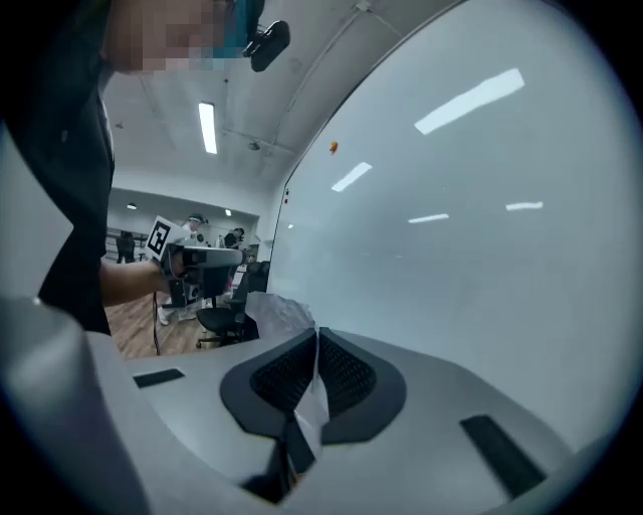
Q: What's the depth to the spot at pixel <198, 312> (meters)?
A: The spot at pixel <198, 312> sits about 1.36 meters away.
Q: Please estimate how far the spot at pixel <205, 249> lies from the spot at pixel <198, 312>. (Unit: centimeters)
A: Around 178 centimeters, point to point.
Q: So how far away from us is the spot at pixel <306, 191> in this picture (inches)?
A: Roughly 18 inches.
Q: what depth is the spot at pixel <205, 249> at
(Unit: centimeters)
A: Estimated at 21 centimeters.
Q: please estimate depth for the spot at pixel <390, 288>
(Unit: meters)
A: Depth: 0.15 meters.
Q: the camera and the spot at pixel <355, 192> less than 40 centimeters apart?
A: Yep.
